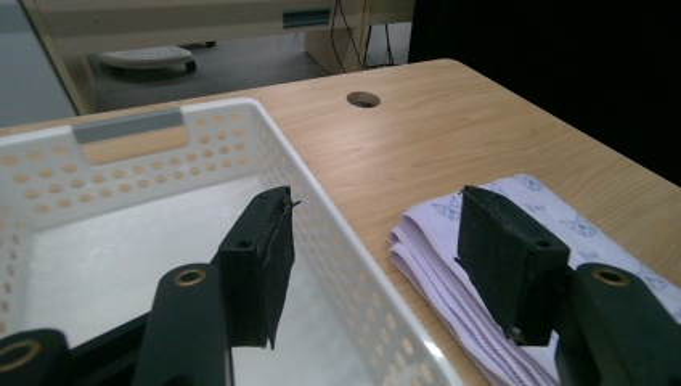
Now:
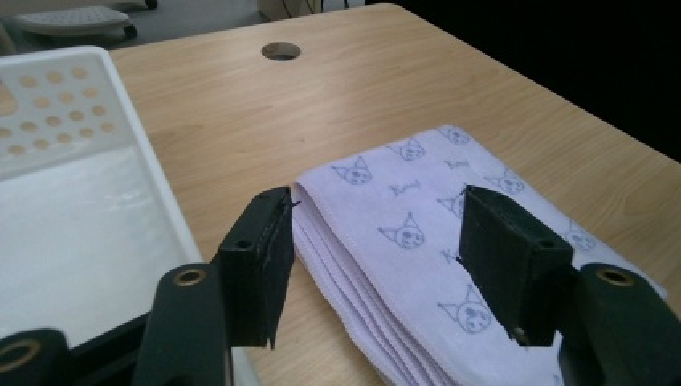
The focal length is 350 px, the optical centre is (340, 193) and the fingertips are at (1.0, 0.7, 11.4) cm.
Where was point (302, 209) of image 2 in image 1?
[409, 237]
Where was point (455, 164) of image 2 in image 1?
[534, 208]
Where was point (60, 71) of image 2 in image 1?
[223, 116]
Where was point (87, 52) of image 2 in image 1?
[245, 102]
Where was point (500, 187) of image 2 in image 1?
[574, 229]
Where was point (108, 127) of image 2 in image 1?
[242, 160]
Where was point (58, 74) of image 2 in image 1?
[221, 118]
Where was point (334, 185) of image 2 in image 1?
[437, 220]
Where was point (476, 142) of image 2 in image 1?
[548, 189]
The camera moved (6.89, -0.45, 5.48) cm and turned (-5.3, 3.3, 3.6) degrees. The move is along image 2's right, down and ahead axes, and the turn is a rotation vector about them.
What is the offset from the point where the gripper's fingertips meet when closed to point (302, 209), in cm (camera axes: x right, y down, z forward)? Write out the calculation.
Same point in image 1: (409, 237)
Lens distortion: small
Corrected for the turn = (409, 237) rotated by (5.3, -3.3, -3.6) degrees = (389, 200)
Parallax in x = 389 - 302 = 87 px
Pixels from centre = 389 - 340 = 49 px
Depth = (focal length × move right - pixels from centre × move ahead) / parallax = (350 × 6.89 - 49 × 5.48) / 87 = (2411.5 - 268.52) / 87 = 2142.98 / 87 = 24.6 cm
Right of the camera = (x - centre x) × depth / focal length = (302 - 340) × 24.6 / 350 = -2.7 cm
Down from the camera = (y - centre y) × depth / focal length = (209 - 193) × 24.6 / 350 = 1.1 cm
Offset = (right, down, depth) - fingertips = (-2.7, 1.1, 24.6) - (1.0, 0.7, 11.4) = (-3.7, 0.4, 13.2) cm
Would closing now pinch that exact spot? no
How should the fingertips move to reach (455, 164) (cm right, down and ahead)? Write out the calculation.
Same point in image 1: (534, 208)
Lens distortion: small
Corrected for the turn = (534, 208) rotated by (5.3, -3.3, -3.6) degrees = (508, 164)
Parallax in x = 508 - 455 = 53 px
Pixels from centre = 508 - 340 = 168 px
Depth = (focal length × move right - pixels from centre × move ahead) / parallax = (350 × 6.89 - 168 × 5.48) / 53 = (2411.5 - 920.64) / 53 = 1490.86 / 53 = 28.1 cm
Right of the camera = (x - centre x) × depth / focal length = (455 - 340) × 28.1 / 350 = 9.2 cm
Down from the camera = (y - centre y) × depth / focal length = (164 - 193) × 28.1 / 350 = -2.3 cm
Offset = (right, down, depth) - fingertips = (9.2, -2.3, 28.1) - (1.0, 0.7, 11.4) = (8.2, -3.0, 16.7) cm
Would closing now pinch that exact spot? no
